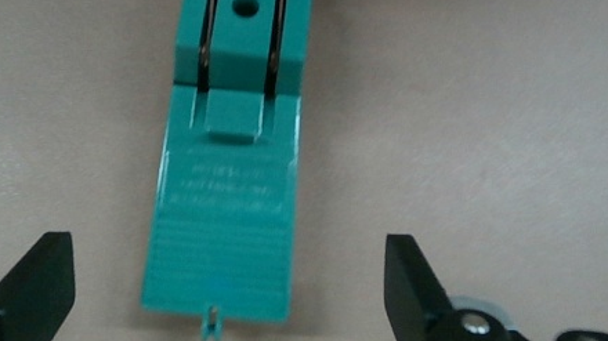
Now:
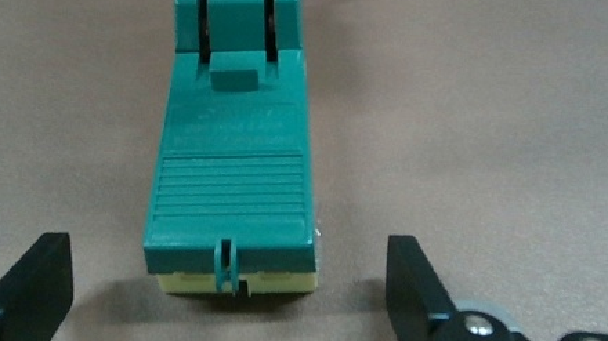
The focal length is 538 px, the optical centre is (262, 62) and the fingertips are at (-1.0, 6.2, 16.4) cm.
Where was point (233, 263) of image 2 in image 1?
[218, 328]
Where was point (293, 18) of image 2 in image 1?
[297, 74]
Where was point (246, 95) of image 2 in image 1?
[240, 150]
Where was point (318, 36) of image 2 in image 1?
[318, 28]
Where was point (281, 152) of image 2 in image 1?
[266, 221]
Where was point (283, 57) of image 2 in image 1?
[281, 105]
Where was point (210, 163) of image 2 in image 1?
[201, 227]
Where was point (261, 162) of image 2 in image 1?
[247, 230]
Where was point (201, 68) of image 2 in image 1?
[198, 104]
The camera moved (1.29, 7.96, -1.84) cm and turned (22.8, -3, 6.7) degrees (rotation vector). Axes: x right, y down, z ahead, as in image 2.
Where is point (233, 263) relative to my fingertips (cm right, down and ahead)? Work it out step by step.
Same point in image 1: (218, 328)
Lens distortion: small
Corrected for the turn = (218, 328) rotated by (-22.8, 3, -6.7) degrees = (294, 685)
Parallax in y = 685 - 263 = 422 px
Pixels from centre = 685 - 62 = 623 px
Depth = (focal length * move down - pixels from centre * move ahead) / parallax = (538 * 7.96 - 623 * (-1.84)) / 422 = (4282.48 - (-1146.32)) / 422 = 5428.8 / 422 = 12.9 cm
Right of the camera = (x - centre x) * depth / focal length = (233 - 262) * 12.9 / 538 = -0.7 cm
Down from the camera = (y - centre y) * depth / focal length = (263 - 62) * 12.9 / 538 = 4.8 cm
From the fingertips = (right, down, depth) - fingertips = (-0.7, 4.8, 12.9) - (-1.0, 6.2, 16.4) = (0.3, -1.4, -3.5) cm
Would the fingertips close on that exact spot? maybe
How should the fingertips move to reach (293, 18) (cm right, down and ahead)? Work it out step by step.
Same point in image 1: (297, 74)
Lens distortion: small
Corrected for the turn = (297, 74) rotated by (-22.8, 3, -6.7) degrees = (345, 296)
Parallax in y = 296 - 18 = 278 px
Pixels from centre = 296 - 62 = 234 px
Depth = (focal length * move down - pixels from centre * move ahead) / parallax = (538 * 7.96 - 234 * (-1.84)) / 278 = (4282.48 - (-430.56)) / 278 = 4713.04 / 278 = 17.0 cm
Right of the camera = (x - centre x) * depth / focal length = (293 - 262) * 17.0 / 538 = 1.0 cm
Down from the camera = (y - centre y) * depth / focal length = (18 - 62) * 17.0 / 538 = -1.4 cm
From the fingertips = (right, down, depth) - fingertips = (1.0, -1.4, 17.0) - (-1.0, 6.2, 16.4) = (2.0, -7.6, 0.6) cm
Would the fingertips close on that exact spot? no
